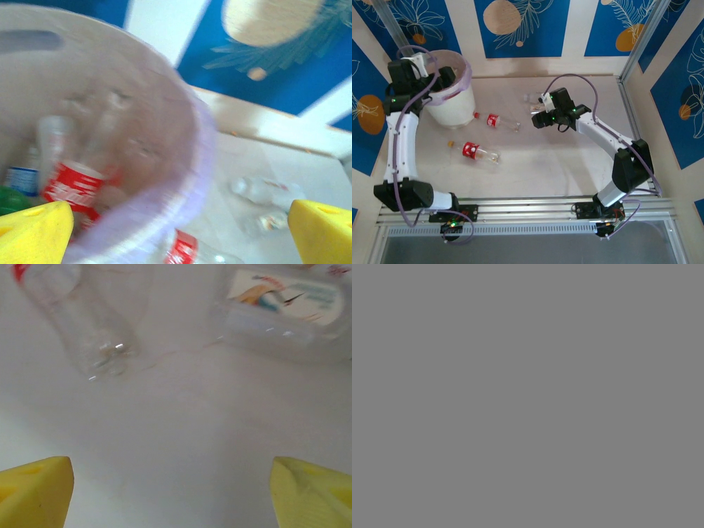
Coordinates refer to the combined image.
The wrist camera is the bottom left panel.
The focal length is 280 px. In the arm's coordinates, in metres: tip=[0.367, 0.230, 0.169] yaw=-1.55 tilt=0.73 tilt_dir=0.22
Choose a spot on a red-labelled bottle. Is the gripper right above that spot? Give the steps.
Red-labelled bottle: at (60, 288)
Spot straight below the gripper: (200, 454)
Offset right in the image: about -0.124 m
Offset up in the image: about 0.148 m
Image right, in the arm's axes = (cos(yaw), sin(yaw)) = (cos(-1.55), sin(-1.55)) = (0.021, -1.000)
Image up, in the arm's axes = (-sin(yaw), cos(yaw)) = (1.000, 0.021)
Move = offset right * image right + offset up * image up = -0.124 * (0.021, -1.000) + 0.148 * (1.000, 0.021) = (0.145, 0.127) m
Goal = tip + move = (0.367, 0.230) + (0.145, 0.127) = (0.512, 0.357) m
Distance to move = sqrt(0.145^2 + 0.127^2) = 0.193 m
Lined up (within 0.02 m)? 0.193 >= 0.02, so no
